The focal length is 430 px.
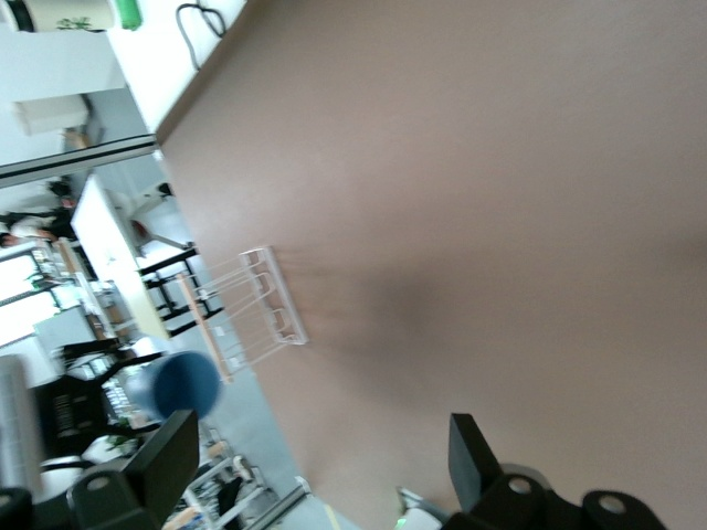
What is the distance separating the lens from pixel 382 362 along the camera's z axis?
757 millimetres

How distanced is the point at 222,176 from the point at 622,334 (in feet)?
2.684

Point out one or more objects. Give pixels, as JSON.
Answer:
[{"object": "cup", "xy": [182, 380]}, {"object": "rack", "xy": [253, 309]}]

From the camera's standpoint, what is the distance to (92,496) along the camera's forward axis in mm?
101

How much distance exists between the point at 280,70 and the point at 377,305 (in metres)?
0.396

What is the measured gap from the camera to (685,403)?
15.51 inches

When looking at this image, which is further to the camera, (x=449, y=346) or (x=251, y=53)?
(x=251, y=53)

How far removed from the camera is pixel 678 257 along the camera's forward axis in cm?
35.2

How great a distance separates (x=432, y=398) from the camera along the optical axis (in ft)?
2.254

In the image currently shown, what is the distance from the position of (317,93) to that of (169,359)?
0.407 m

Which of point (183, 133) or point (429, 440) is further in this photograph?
point (183, 133)

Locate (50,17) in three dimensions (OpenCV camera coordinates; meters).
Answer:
(-0.626, -0.511, 0.868)

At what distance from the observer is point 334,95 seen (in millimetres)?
583

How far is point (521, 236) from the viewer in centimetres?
45.3

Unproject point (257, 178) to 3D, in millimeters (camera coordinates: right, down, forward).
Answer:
(-191, -172, 830)

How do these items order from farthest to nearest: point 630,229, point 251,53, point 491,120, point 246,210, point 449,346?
point 246,210, point 251,53, point 449,346, point 491,120, point 630,229

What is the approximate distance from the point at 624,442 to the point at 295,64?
63.4 cm

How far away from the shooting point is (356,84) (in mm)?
545
